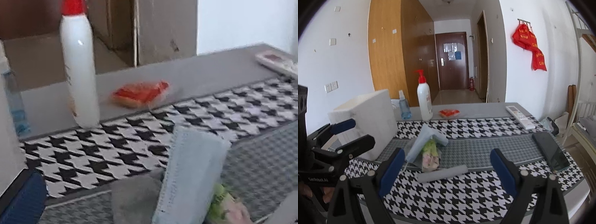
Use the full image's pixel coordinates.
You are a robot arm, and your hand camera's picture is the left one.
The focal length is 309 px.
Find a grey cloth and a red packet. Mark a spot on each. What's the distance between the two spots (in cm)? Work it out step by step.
Grey cloth: pixel (133, 214), depth ≈ 25.0 cm
Red packet: pixel (140, 93), depth ≈ 43.8 cm
Difference across the image ≈ 9.8 cm
Depth difference = 43.8 - 25.0 = 18.8 cm
Total distance = √(difference across the image² + depth difference²) = √(9.8² + 18.8²) = 21.2 cm
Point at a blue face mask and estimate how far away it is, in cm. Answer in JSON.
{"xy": [190, 186], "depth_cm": 22.6}
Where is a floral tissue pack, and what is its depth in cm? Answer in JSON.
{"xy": [233, 214], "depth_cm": 21.8}
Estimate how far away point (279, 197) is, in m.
0.276
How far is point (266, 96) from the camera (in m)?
0.475
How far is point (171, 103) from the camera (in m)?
0.456
